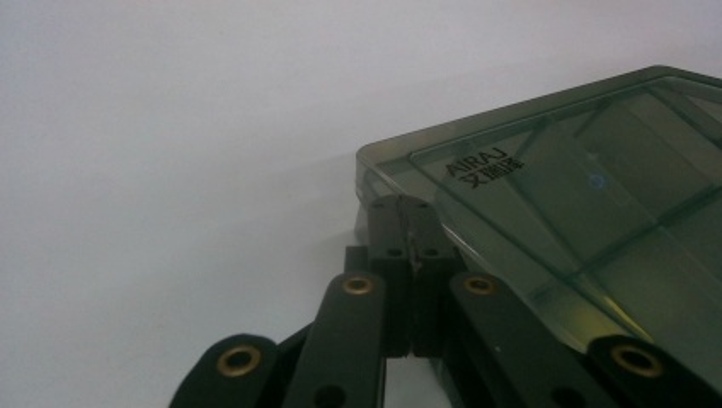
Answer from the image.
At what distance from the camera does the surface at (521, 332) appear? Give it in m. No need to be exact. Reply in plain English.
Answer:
The estimated depth of the surface at (521, 332) from the camera is 0.06 m.
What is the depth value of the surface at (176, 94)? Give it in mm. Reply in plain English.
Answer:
Along the camera's viewing axis, the surface at (176, 94) is 194 mm out.
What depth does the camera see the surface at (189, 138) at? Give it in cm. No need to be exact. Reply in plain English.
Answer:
The distance from the camera to the surface at (189, 138) is 18 cm.
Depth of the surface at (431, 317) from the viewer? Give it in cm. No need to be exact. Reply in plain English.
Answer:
Relative to the camera, the surface at (431, 317) sits at a depth of 8 cm.
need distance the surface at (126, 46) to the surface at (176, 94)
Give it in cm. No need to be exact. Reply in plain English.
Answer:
As the crow flies, the surface at (126, 46) to the surface at (176, 94) is 5 cm.
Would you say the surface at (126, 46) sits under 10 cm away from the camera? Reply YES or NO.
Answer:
NO
